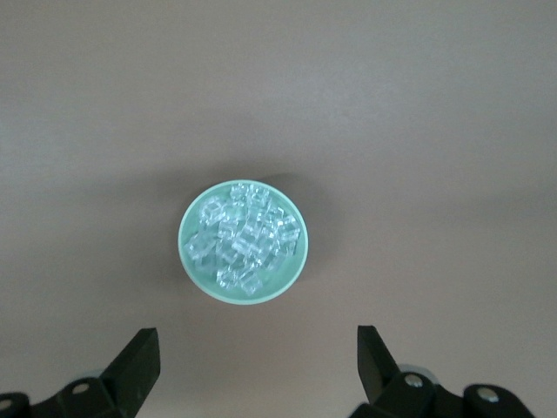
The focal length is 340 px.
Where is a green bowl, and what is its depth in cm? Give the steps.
Position in the image: (281, 279)
Opposite edges: (198, 197), (288, 287)
Span in the image = √((288 - 198)² + (287 - 197)²) = 127 px
Real span ≈ 13.4 cm
Distance = focal length · real span / span in the image = 340 · 13.4 / 127 = 35.9 cm
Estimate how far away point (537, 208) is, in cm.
39.7
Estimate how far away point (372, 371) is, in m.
0.121
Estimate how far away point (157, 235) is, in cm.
39.9
